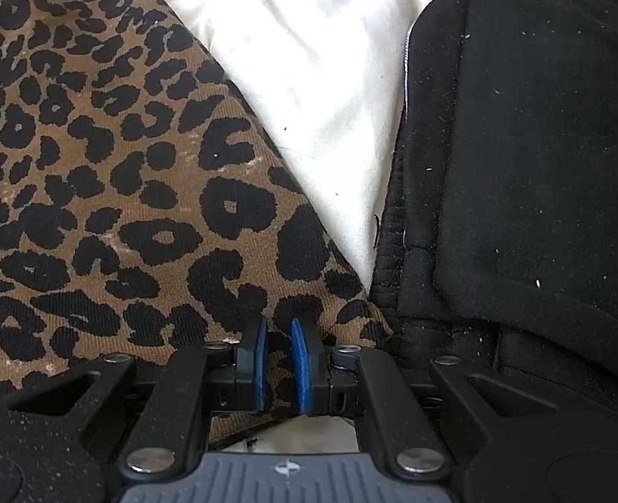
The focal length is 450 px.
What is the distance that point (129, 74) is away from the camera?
0.22 metres

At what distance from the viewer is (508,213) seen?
0.532 ft

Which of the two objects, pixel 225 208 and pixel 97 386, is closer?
pixel 97 386

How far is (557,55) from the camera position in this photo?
0.20 m

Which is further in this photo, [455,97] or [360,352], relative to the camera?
[455,97]

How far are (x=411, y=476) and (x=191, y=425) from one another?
0.03m

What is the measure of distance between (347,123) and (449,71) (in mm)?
58

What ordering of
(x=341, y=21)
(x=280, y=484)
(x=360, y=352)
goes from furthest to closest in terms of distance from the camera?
(x=341, y=21), (x=360, y=352), (x=280, y=484)

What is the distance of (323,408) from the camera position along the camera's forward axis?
0.10 meters

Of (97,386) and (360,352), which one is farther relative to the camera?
(360,352)

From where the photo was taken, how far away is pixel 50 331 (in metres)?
0.15

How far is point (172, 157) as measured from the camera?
19.3cm

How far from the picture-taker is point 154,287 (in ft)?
0.55

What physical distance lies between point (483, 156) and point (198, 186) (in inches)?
4.67

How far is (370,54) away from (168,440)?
0.21 meters

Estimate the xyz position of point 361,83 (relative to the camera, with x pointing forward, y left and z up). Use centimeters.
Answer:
(21.4, -2.7, 8.2)

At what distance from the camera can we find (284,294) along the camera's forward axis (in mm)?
168

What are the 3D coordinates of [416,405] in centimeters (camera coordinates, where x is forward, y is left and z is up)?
(7.6, -1.9, -2.7)

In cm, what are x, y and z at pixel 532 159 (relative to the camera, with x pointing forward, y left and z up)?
(17.2, -9.3, 3.6)

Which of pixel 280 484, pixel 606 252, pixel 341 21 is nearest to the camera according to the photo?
pixel 280 484

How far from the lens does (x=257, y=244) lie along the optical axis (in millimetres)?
177

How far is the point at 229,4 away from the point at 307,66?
7.7cm

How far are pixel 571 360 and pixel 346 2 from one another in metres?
0.23
